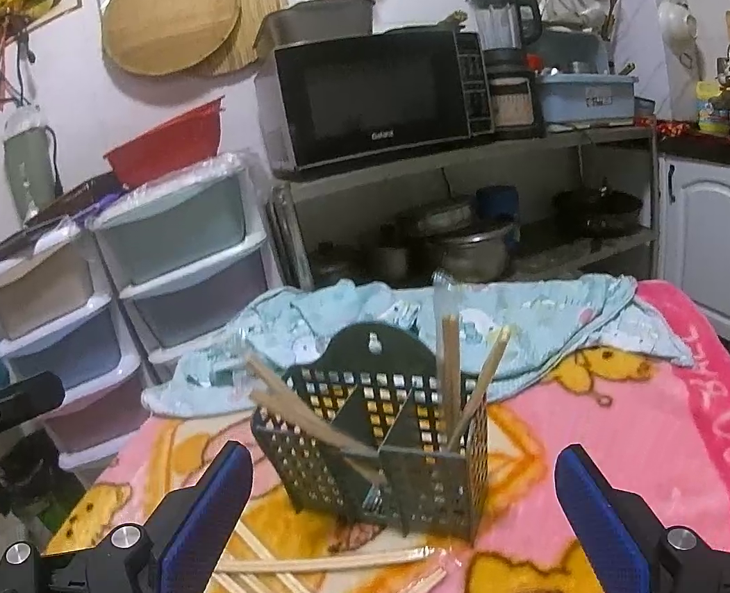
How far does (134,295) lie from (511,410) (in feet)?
2.42

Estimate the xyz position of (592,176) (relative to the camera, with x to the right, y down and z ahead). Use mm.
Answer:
(851, -477, 1416)

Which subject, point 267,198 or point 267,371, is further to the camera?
point 267,198

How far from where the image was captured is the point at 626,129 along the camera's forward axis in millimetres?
1039

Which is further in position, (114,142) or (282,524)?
(114,142)

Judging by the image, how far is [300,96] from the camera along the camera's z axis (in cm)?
75.8

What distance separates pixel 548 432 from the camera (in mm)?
377

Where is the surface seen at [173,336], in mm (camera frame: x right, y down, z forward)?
(-428, 80, 880)

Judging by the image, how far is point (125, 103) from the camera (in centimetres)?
92.7

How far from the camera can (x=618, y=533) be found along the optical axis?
6.5 centimetres

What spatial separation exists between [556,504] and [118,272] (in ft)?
2.88

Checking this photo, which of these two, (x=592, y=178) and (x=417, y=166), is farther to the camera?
(x=592, y=178)

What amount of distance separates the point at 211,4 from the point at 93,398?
1.01 metres

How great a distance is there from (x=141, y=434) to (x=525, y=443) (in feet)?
1.66

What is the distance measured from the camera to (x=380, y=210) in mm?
1259

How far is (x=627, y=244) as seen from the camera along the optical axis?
1.16 metres

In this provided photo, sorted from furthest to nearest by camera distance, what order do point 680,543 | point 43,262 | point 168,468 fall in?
point 43,262
point 168,468
point 680,543

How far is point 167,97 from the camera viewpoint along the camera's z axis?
3.166 feet

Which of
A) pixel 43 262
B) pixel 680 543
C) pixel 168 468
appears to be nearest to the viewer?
pixel 680 543

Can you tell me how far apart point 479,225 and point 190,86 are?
854 mm

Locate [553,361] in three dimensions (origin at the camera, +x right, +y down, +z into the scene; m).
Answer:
(0.224, 0.075, 0.467)

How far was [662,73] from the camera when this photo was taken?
1163mm

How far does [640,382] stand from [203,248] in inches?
30.97
